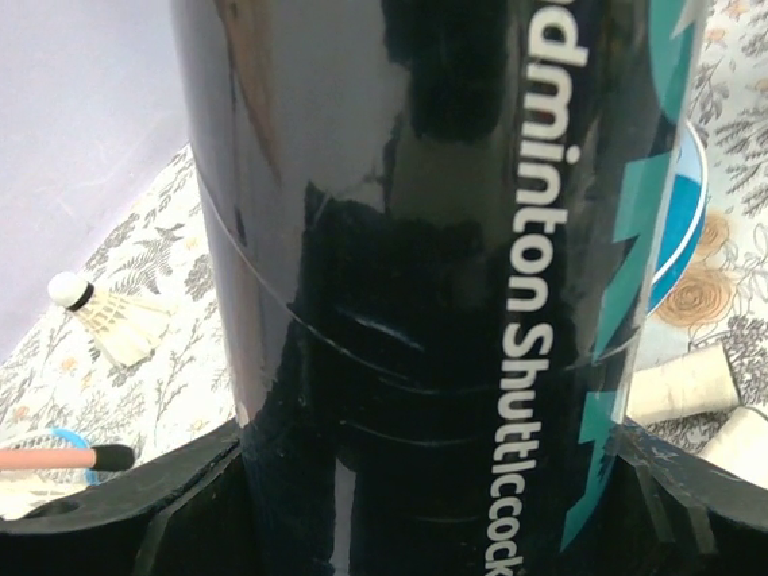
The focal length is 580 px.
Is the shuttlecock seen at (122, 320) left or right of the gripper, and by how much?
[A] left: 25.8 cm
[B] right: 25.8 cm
A
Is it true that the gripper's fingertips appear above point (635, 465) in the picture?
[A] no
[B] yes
B
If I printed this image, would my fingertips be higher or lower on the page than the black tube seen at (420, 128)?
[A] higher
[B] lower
B
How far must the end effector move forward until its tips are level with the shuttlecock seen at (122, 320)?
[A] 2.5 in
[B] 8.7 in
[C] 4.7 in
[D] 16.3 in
B
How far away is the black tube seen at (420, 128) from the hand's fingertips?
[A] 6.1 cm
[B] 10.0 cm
B
